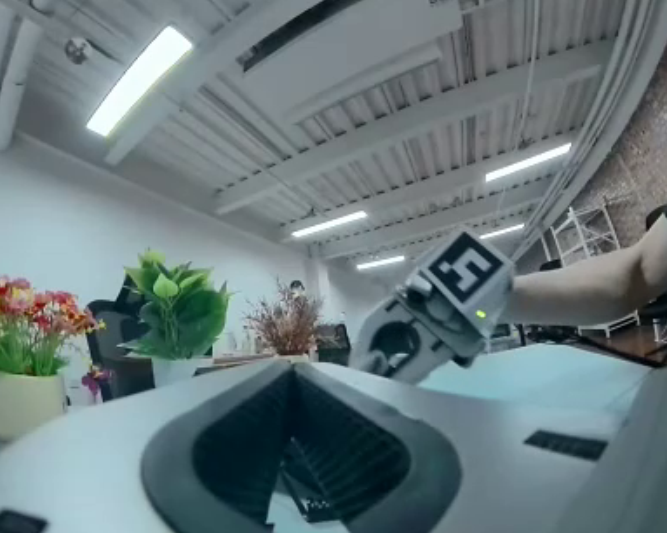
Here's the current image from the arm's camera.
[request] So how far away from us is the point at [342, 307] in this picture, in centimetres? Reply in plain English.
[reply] The range from the camera to the point at [342, 307] is 637.4 cm.
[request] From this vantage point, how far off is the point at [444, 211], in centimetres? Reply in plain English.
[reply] The point at [444, 211] appears at a camera distance of 584.3 cm.
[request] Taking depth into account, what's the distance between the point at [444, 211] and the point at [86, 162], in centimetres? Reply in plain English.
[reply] The real-world distance between the point at [444, 211] and the point at [86, 162] is approximately 664.4 cm.
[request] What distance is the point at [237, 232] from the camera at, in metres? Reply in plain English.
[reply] From where the picture was taken, the point at [237, 232] is about 4.598 m away.
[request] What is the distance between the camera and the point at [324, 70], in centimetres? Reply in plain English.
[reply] The point at [324, 70] lies at roughly 188.8 cm from the camera.
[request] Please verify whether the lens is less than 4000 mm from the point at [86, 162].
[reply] Yes
